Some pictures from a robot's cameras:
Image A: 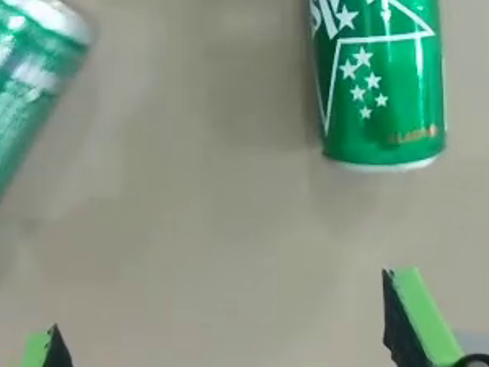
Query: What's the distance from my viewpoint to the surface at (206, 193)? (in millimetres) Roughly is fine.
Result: 267
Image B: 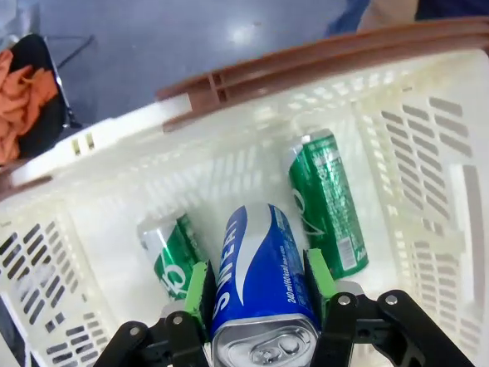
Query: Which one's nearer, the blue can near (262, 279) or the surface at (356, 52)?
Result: surface at (356, 52)
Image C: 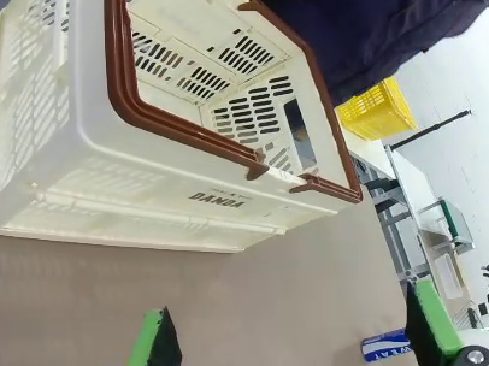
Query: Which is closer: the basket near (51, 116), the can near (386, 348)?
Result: basket
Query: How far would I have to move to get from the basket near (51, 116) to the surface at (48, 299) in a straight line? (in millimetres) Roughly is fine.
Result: 183
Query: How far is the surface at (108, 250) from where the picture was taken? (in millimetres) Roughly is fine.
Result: 488
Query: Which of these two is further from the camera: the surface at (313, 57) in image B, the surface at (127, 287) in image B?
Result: surface at (127, 287) in image B
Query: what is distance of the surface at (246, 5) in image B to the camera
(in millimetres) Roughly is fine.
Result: 951
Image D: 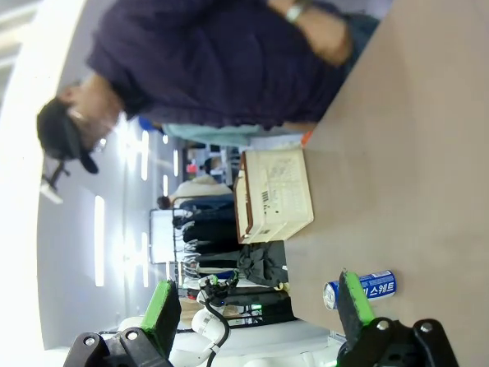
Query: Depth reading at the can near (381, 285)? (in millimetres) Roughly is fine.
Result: 467
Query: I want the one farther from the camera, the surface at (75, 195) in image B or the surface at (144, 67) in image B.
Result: surface at (144, 67) in image B
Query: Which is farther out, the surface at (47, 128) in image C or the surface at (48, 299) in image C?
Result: surface at (48, 299) in image C
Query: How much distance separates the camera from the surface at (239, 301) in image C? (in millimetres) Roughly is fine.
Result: 673
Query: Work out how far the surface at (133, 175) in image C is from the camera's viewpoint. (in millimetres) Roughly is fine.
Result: 337
